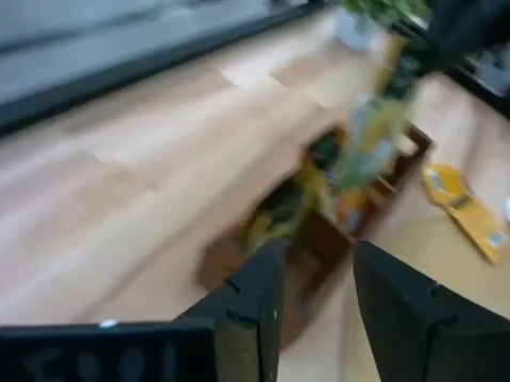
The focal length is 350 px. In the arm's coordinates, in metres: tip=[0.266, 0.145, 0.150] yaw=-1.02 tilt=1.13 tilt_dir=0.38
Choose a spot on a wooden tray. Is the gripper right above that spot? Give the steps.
Wooden tray: pixel (319, 248)
Going straight down, the gripper lands at: (227, 377)
Error right in the image ≈ 0.056 m
Error up in the image ≈ 0.093 m
Image right, in the arm's axes = (cos(yaw), sin(yaw)) = (cos(-1.02), sin(-1.02)) = (0.523, -0.852)
Image up, in the arm's axes = (-sin(yaw), cos(yaw)) = (0.852, 0.523)
Move = error right · image right + error up · image up = 0.056 · (0.523, -0.852) + 0.093 · (0.852, 0.523) = (0.109, 0.001) m
Goal = tip + move = (0.266, 0.145) + (0.109, 0.001) = (0.375, 0.146) m
Distance to move = √(0.109² + 0.001²) = 0.109 m
Lined up (within 0.02 m)? 0.109 ≥ 0.02, so no
